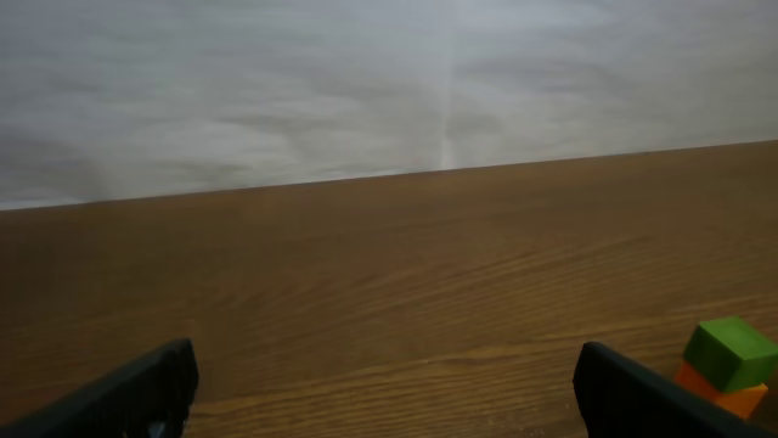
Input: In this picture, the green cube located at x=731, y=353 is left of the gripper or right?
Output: Pretty sure it's right.
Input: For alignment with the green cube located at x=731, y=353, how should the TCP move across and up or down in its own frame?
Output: The in-plane displacement from the gripper axis to the green cube located at x=731, y=353 amounts to 18.1 centimetres right and 8.2 centimetres down.
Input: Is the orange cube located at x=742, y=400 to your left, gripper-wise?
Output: nope
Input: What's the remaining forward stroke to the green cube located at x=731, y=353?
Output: 9.5 centimetres along the approach axis.
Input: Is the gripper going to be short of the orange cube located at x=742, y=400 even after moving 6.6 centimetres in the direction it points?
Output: yep
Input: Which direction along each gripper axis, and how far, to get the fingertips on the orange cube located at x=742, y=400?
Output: Move the gripper 19.6 centimetres right, 11.4 centimetres down and 9.3 centimetres forward.
